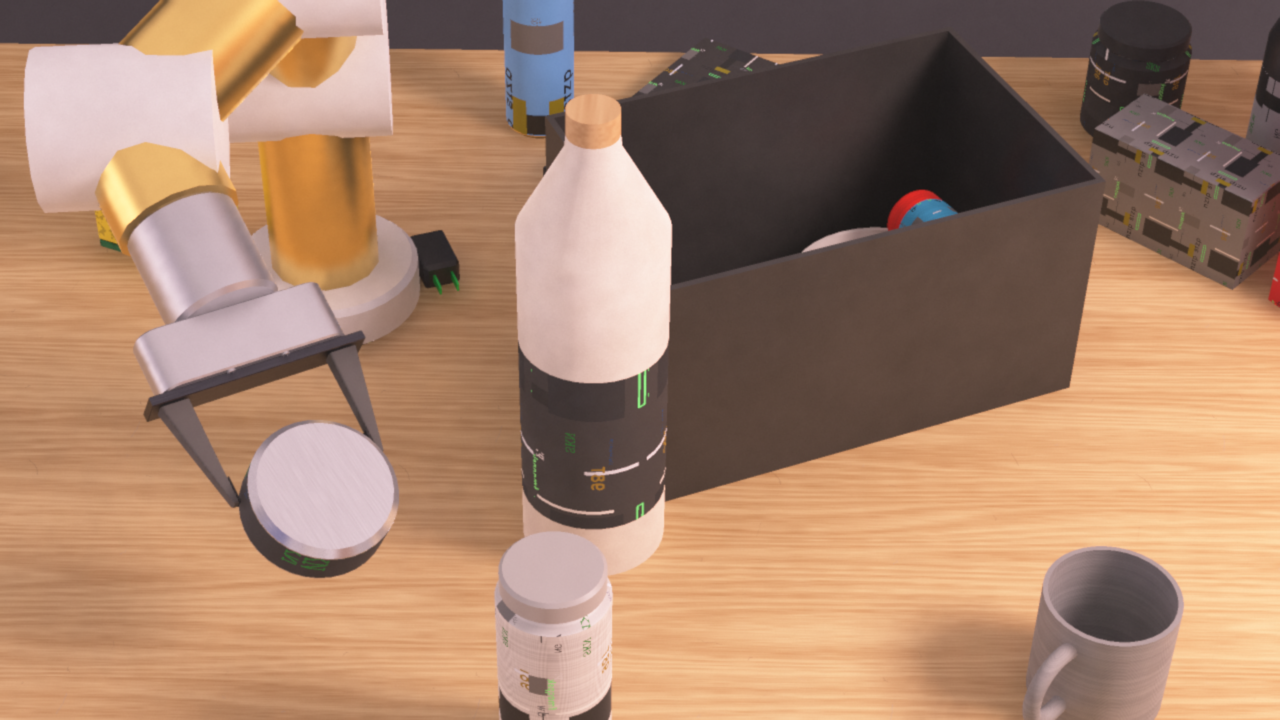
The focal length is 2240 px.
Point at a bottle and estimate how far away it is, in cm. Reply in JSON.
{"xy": [594, 343], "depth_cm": 125.3}
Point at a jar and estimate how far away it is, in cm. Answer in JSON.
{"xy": [554, 630], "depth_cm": 115.5}
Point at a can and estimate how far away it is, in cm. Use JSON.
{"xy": [318, 499], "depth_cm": 122.8}
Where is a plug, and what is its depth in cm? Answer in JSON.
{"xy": [436, 260], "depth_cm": 158.1}
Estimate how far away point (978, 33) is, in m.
2.031
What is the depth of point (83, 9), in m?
2.020
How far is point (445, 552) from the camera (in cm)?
138.4
